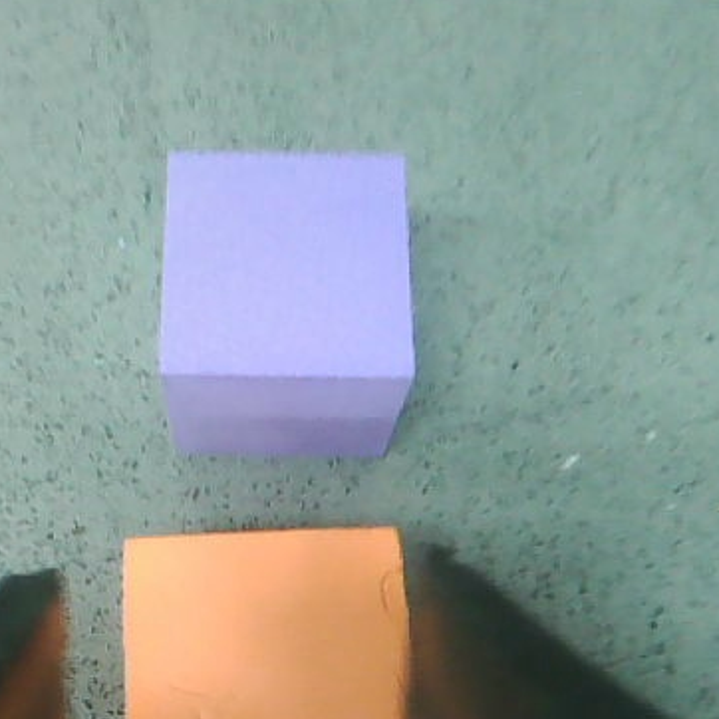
1. What's the 3D distance the purple cube seen at (287, 300) to the orange cube seen at (271, 676) in centimetres? Number only.
8.8
2. Would you say the purple cube seen at (287, 300) is wider than 4 centimetres? (Y/N)
Y
3. What's the camera depth reading for the orange cube seen at (271, 676) in centimetres? Number only.
20.9
